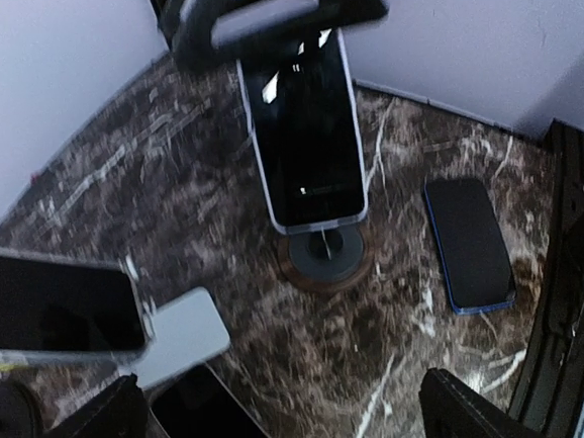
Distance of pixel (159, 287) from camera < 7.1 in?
nope

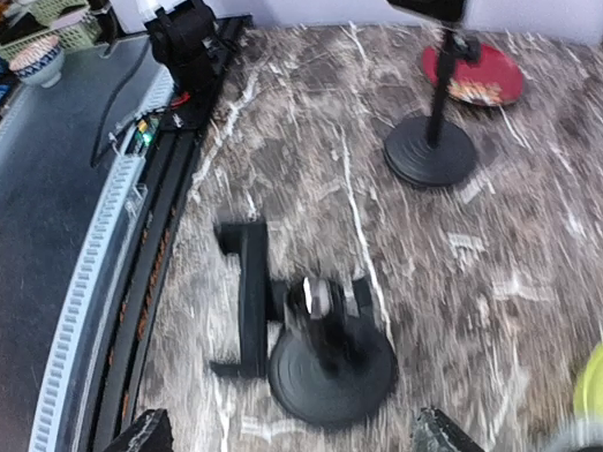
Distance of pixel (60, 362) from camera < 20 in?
yep

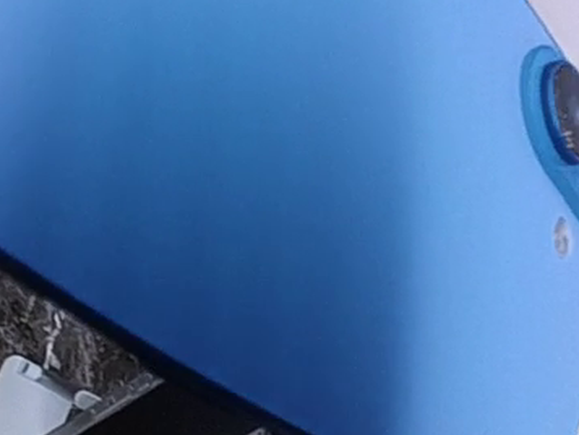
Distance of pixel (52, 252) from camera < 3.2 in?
yep

